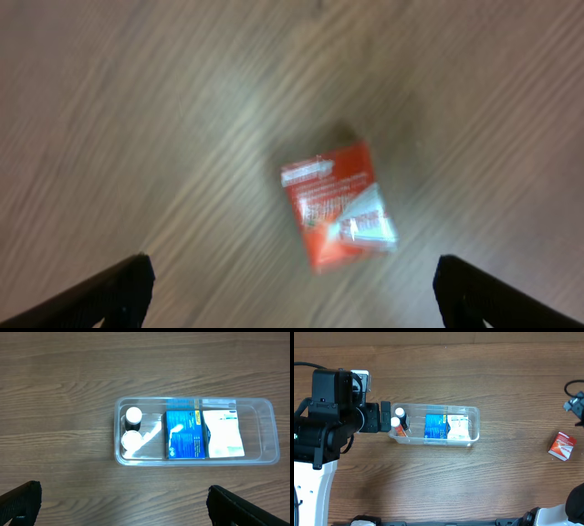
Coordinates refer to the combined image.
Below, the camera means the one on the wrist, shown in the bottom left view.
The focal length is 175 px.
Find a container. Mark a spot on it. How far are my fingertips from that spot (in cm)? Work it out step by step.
Where the fingertips would meet: pixel (122, 491), depth ≈ 9.5 cm
Container: pixel (269, 408), depth ≈ 34.8 cm
Ahead = object depth − fingertip depth = 34.8 − 9.5 = 25.3 cm
Right of the fingertips ≈ 29.5 cm
Down from the fingertips ≈ -7.7 cm
Distance = √(ahead² + right² + down²) = √(25.3² + 29.5² + (-7.7)²) = 39.6 cm
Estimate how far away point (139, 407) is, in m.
0.436
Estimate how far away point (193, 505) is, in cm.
40.7
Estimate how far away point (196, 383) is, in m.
0.458
